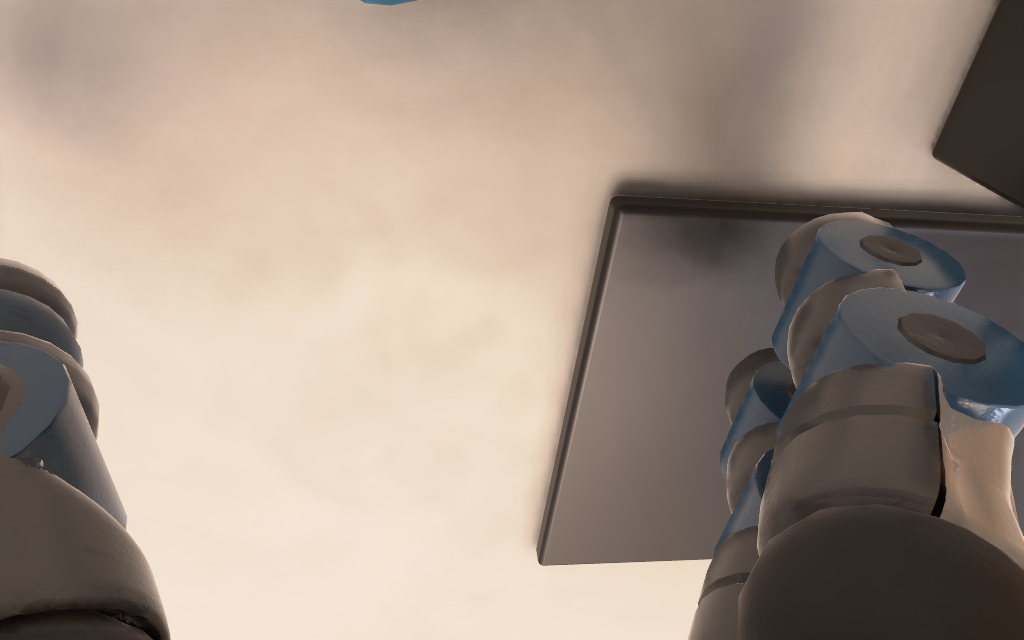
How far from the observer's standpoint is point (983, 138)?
0.432ft

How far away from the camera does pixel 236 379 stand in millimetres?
165

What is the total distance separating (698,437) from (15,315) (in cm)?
16.5

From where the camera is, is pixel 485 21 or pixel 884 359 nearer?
pixel 884 359

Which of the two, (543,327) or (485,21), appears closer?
(485,21)

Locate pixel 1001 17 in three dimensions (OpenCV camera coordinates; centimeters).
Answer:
(10.1, -6.2, 12.7)

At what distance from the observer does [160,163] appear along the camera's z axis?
12.9 centimetres

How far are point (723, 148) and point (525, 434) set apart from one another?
9.9cm

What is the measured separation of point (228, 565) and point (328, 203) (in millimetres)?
144

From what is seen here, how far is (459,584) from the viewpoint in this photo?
0.233 meters

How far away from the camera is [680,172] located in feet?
0.470

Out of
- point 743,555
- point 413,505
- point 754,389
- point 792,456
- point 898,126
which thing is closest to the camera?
point 792,456

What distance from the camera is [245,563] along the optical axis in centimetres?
21.2

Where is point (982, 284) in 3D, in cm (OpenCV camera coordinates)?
(12.5, -0.9, 16.3)

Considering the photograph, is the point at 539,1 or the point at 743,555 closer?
the point at 743,555

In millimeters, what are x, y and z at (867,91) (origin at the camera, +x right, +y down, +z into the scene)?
(79, -51, 137)

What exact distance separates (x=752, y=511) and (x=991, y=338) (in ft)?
0.128

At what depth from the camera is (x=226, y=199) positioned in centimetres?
13.5

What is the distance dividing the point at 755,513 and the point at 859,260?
41mm

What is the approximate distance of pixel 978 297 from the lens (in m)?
0.165

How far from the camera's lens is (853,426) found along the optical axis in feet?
0.203

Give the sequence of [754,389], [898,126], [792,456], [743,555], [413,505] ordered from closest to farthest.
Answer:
[792,456], [743,555], [754,389], [898,126], [413,505]

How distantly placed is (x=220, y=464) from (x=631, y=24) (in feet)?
0.531
